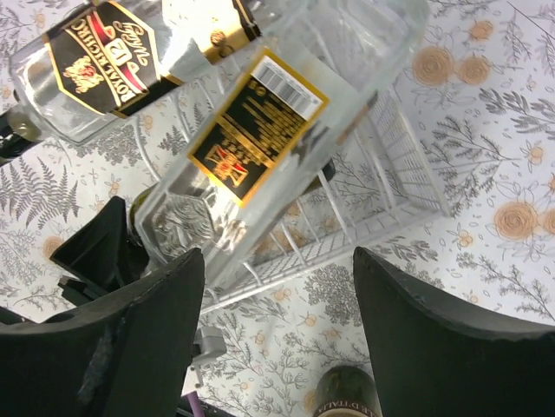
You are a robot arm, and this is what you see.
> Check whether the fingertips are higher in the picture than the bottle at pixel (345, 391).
Yes.
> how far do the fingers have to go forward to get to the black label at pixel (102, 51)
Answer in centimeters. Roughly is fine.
Roughly 12 cm.
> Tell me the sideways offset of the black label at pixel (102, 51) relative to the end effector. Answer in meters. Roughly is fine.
Left 0.10 m.
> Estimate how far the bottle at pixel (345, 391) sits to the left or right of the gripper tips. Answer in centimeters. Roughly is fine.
Right 7 cm.
